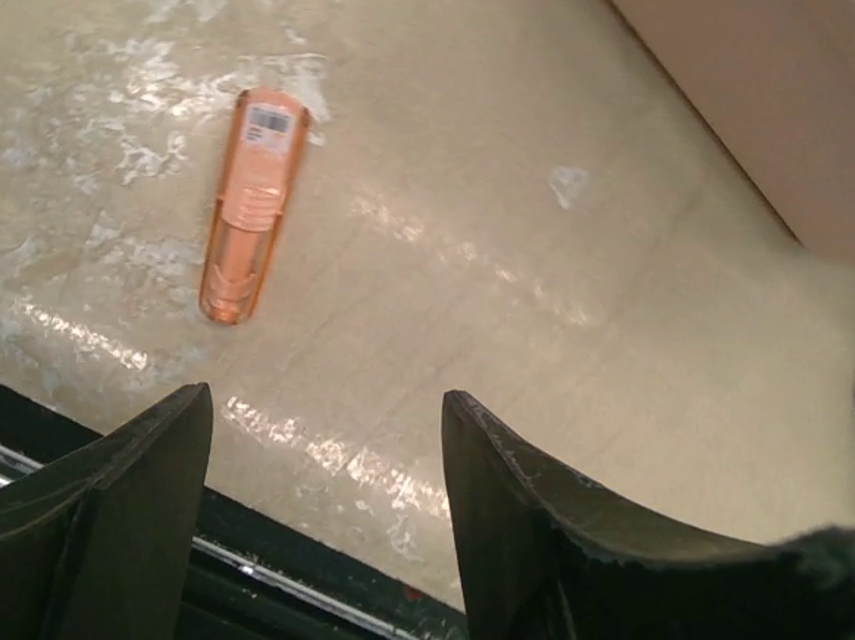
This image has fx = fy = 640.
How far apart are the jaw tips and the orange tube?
~0.100m
